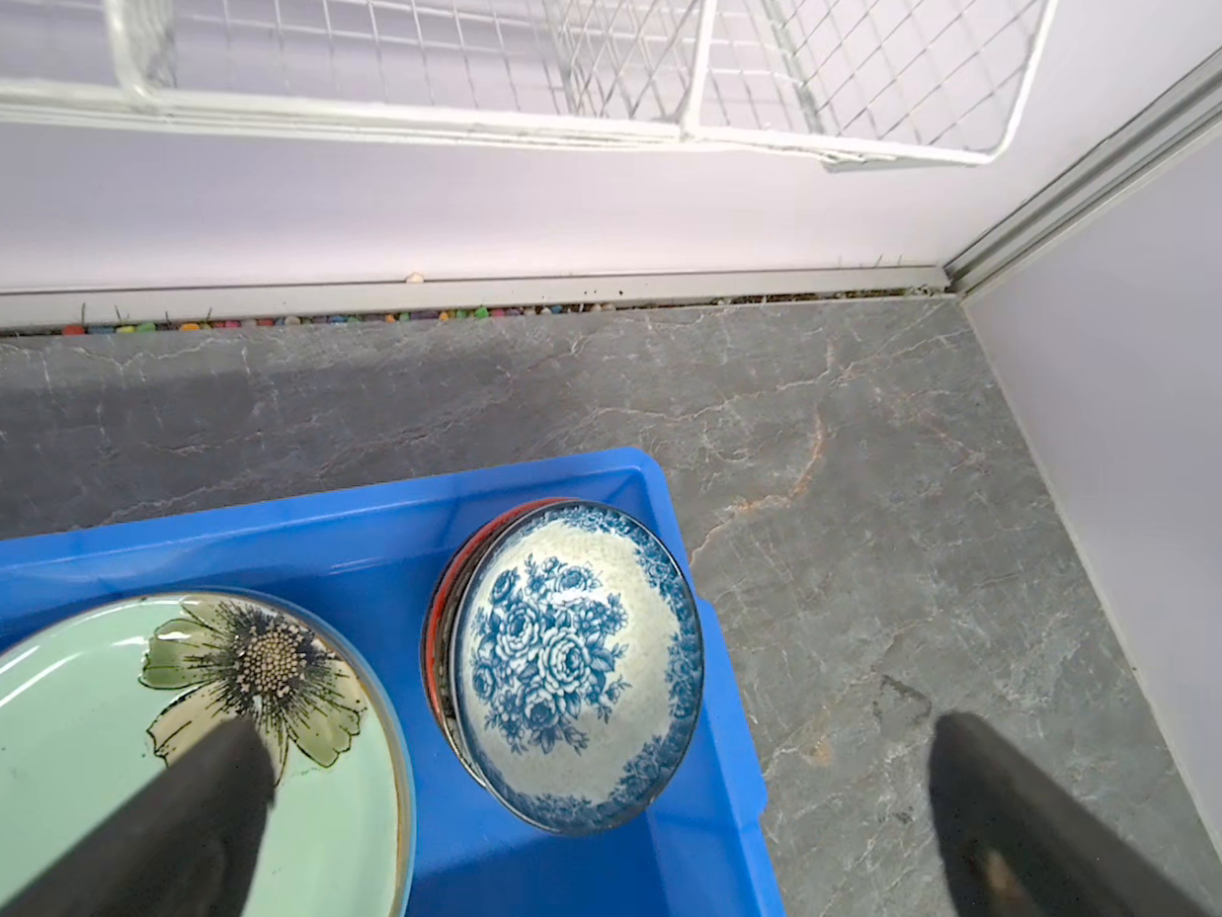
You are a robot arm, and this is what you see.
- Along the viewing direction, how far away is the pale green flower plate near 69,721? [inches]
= 11.1
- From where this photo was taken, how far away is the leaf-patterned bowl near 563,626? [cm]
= 32.1
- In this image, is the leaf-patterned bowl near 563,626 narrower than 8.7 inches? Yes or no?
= Yes.
